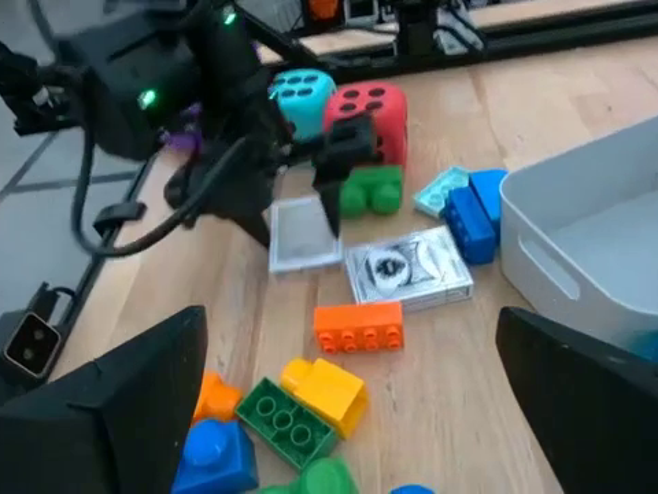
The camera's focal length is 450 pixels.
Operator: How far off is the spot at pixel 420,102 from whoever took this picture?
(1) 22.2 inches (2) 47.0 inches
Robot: 1
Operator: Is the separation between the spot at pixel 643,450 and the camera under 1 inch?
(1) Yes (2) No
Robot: 2
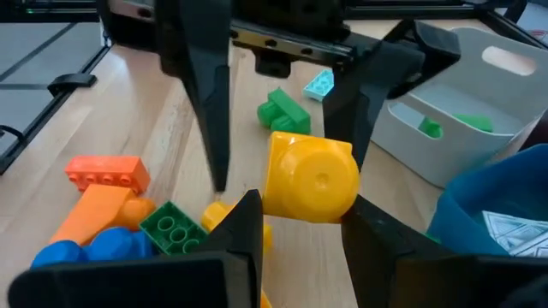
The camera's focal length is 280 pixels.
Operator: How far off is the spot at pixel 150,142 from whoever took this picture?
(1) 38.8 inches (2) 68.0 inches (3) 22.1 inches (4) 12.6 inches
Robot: 4
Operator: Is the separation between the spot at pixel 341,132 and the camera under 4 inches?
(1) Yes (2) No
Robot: 2
